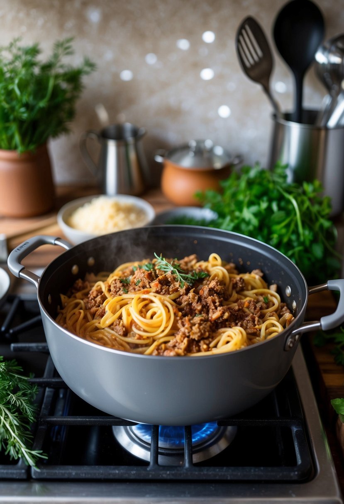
Q: Teleop here, how wide is the stainless steel pitcher at pixel x=117, y=158 so I can set the jaws? Give it in cm. Reply in plain English.
A: The stainless steel pitcher at pixel x=117, y=158 has a width of 11.1 cm.
Q: Teleop here, how wide is the small copper pot at pixel x=193, y=170 so I can set the jaws? Give it in cm. Reply in plain English.
A: The small copper pot at pixel x=193, y=170 has a width of 12.8 cm.
Q: Where along the depth axis is the bunch of fresh parsley at pixel x=279, y=217, counting from the camera? Give it in cm. Reply in plain English.
A: The picture puts the bunch of fresh parsley at pixel x=279, y=217 at a depth of 93.3 cm.
